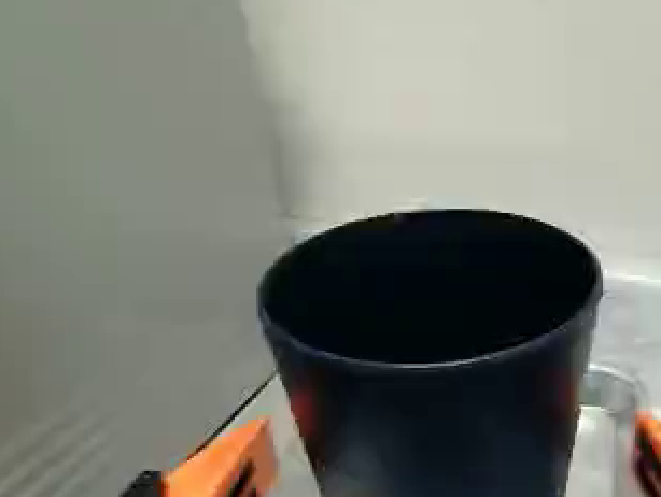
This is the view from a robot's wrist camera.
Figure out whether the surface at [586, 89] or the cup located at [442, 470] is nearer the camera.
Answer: The cup located at [442, 470].
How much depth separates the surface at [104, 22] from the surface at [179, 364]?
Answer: 1.7 in.
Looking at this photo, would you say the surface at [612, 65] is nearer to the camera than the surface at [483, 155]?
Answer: Yes.
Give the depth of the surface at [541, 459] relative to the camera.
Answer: 4.4 in.
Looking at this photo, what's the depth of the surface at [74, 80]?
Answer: 8.7 in.
